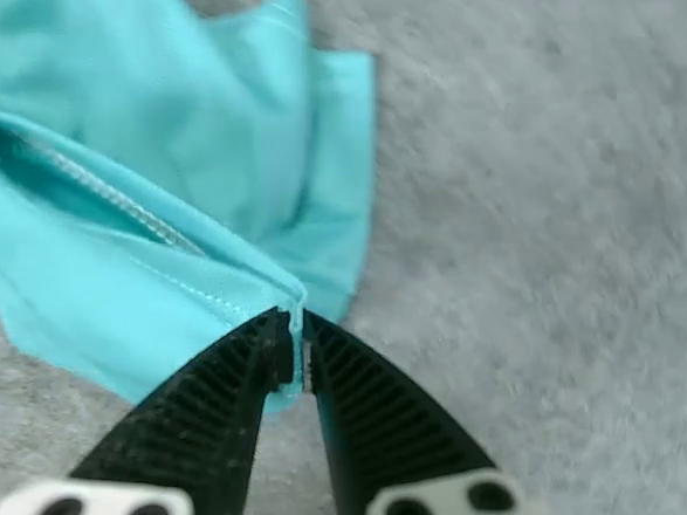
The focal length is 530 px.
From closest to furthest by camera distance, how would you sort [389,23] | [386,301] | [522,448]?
1. [389,23]
2. [386,301]
3. [522,448]

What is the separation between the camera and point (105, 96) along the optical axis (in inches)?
7.29

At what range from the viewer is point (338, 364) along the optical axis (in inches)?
4.58

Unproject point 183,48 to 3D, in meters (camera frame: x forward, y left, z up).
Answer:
(0.187, 0.057, 0.074)

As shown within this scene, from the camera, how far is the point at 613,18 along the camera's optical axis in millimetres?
219

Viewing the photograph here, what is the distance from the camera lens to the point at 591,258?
0.250 metres

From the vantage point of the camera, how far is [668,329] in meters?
0.268

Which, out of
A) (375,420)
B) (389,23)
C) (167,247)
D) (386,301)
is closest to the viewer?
(375,420)

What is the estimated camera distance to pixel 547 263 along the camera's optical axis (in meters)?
0.248

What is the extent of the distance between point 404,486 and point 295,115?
148mm

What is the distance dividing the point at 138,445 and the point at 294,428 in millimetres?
181

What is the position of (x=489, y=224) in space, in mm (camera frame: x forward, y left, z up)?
(239, -65, 15)

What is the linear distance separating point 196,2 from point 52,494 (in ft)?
0.584

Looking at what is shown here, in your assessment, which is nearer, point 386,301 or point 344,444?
point 344,444

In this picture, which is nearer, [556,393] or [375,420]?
[375,420]

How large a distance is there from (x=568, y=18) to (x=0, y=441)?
0.309m

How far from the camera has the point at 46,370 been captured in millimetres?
235

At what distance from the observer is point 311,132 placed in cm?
20.9

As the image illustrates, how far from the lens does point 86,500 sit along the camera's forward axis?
0.074 meters

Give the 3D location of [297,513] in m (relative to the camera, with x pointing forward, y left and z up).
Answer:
(0.276, 0.024, -0.132)

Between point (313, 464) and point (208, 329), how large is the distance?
12.2 cm

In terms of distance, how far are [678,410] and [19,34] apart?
0.343 meters
